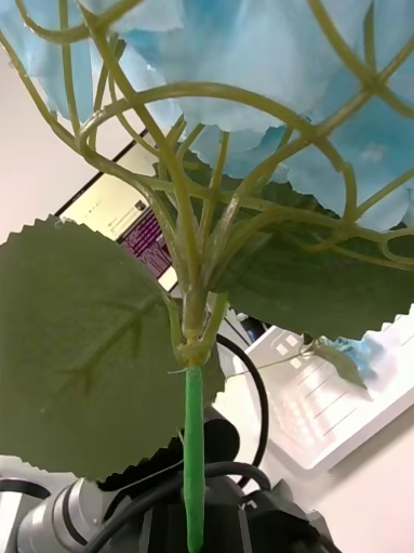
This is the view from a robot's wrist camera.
i need the depth for the surface at (151, 221) roughly 1.986 metres
How far is the surface at (404, 445) from the surface at (263, 541)? roughly 0.459 metres
What's nearer the camera in this picture, the surface at (376, 386) or the surface at (404, 445)? the surface at (404, 445)
How far is the surface at (134, 233) from me, looking through this camera? roughly 1.953 metres
farther from camera: the surface at (292, 516) or the surface at (289, 444)? the surface at (289, 444)
Is the surface at (263, 541) less than 0.21 metres from the camera? Reply YES or NO. YES
distance from the surface at (376, 386) to the surface at (151, 221)? roughly 1.498 metres
